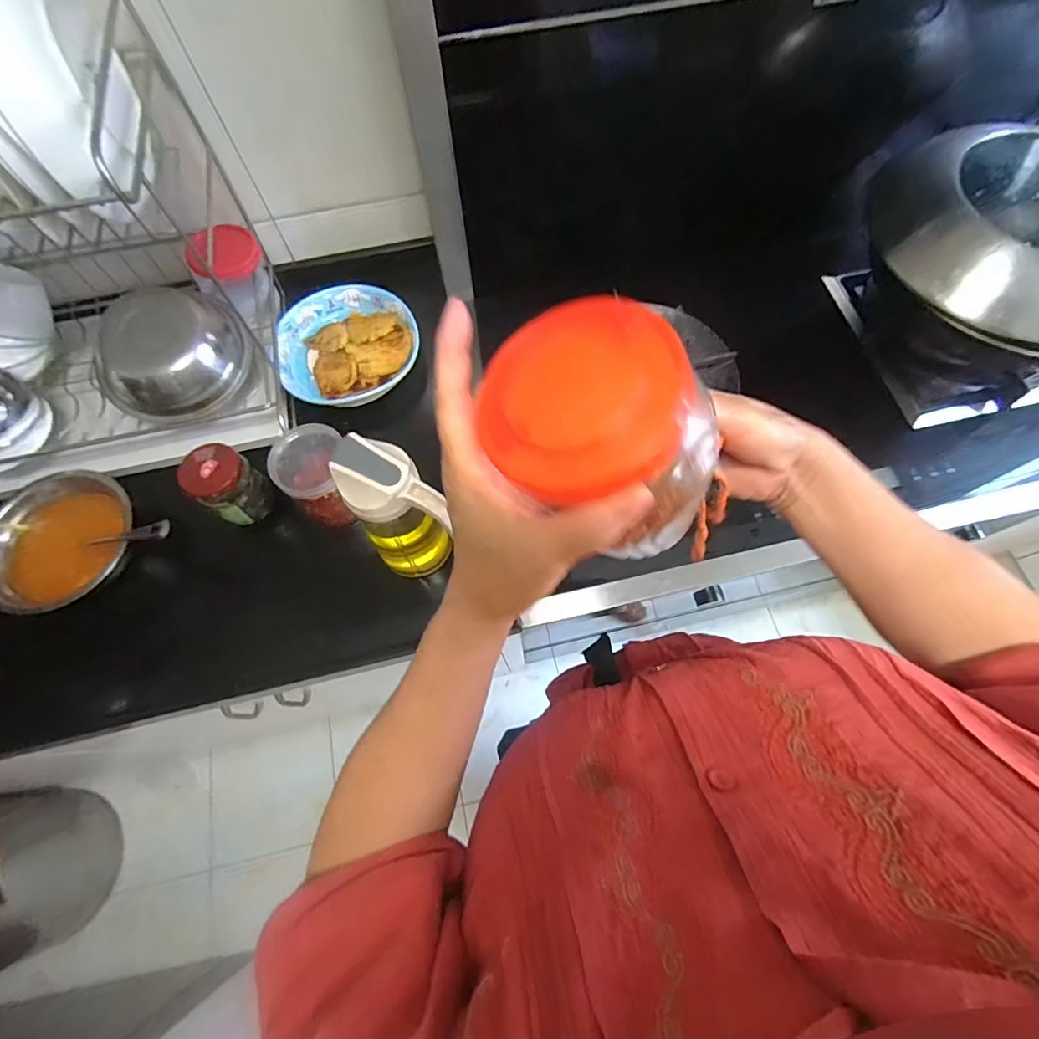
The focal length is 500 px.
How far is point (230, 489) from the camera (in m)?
0.547
